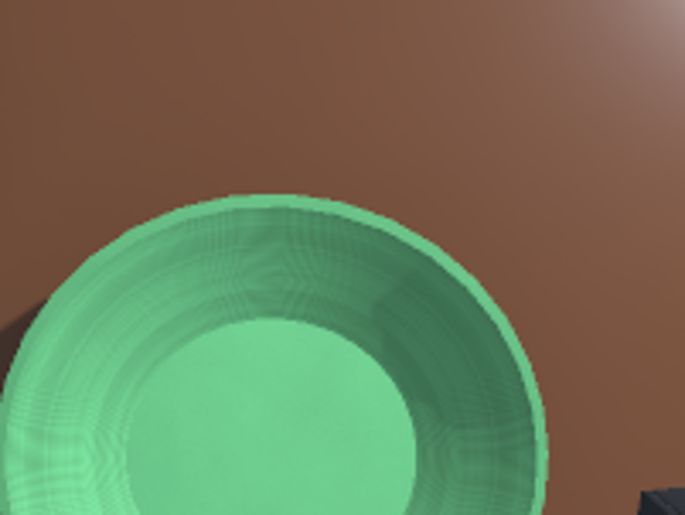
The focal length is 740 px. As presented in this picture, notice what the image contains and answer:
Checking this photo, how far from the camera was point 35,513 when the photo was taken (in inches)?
6.90

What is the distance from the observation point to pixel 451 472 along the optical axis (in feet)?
0.638

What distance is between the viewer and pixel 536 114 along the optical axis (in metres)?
0.201

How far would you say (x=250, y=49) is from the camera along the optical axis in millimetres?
194

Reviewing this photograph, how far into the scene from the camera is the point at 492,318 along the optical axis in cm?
18.0

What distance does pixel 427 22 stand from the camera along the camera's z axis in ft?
0.648

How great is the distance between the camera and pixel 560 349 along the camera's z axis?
0.205 m

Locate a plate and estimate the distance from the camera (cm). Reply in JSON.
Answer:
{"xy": [270, 451], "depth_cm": 19.5}
